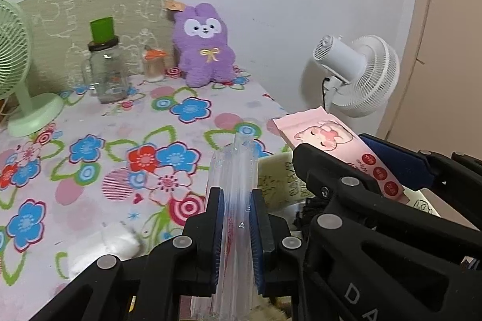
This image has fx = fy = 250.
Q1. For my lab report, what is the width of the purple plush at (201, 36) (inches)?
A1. 4.6

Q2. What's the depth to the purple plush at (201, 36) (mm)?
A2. 535

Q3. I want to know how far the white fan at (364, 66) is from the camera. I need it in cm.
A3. 66.4

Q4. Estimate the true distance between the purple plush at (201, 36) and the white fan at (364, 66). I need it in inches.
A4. 19.6

